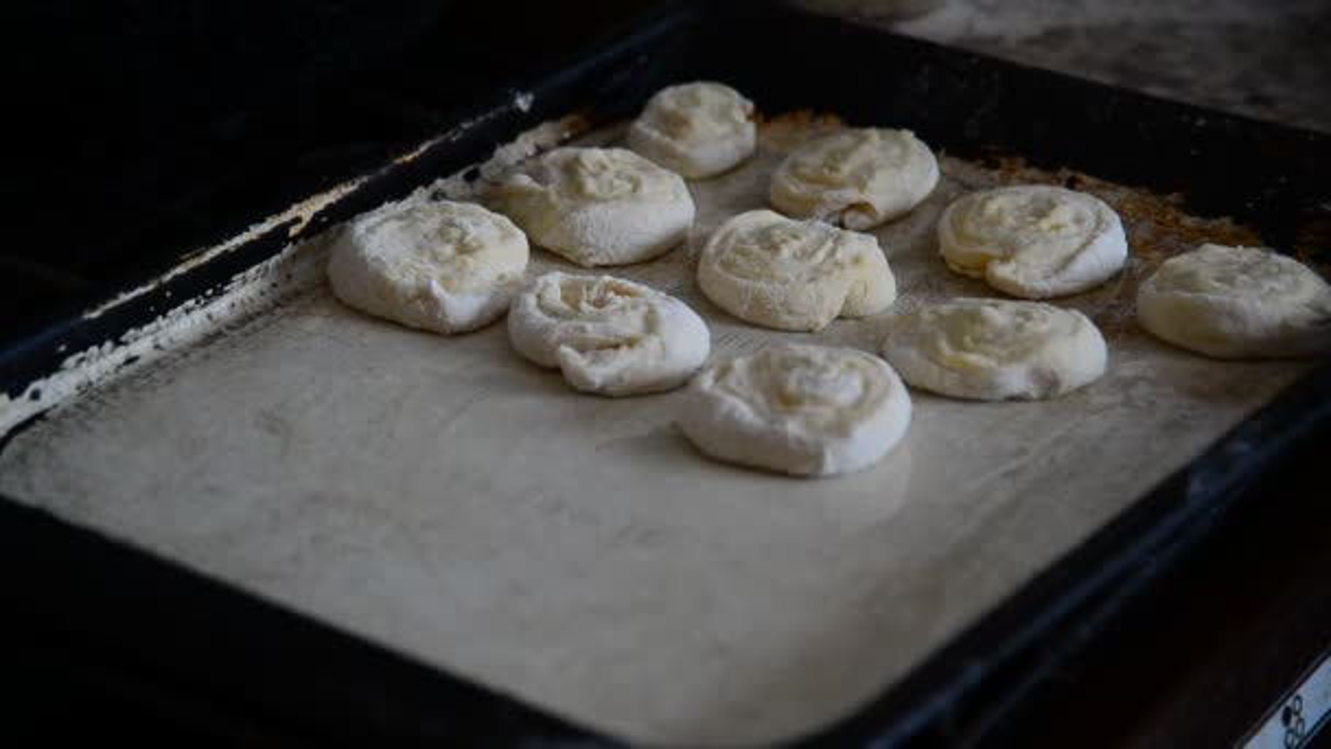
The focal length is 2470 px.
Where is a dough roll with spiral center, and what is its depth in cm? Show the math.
Position in the image: (797, 410)
Edges: (681, 410), (909, 408)
Apparent size = √((909 - 681)² + (410 - 408)²) = 228 px
Real size ≈ 7.3 cm
Distance from the camera = focal length × real size / apparent size = 2470 × 7.3 / 228 = 79.1 cm
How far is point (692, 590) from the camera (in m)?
0.736
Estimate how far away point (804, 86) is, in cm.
101.7
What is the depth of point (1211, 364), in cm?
84.3
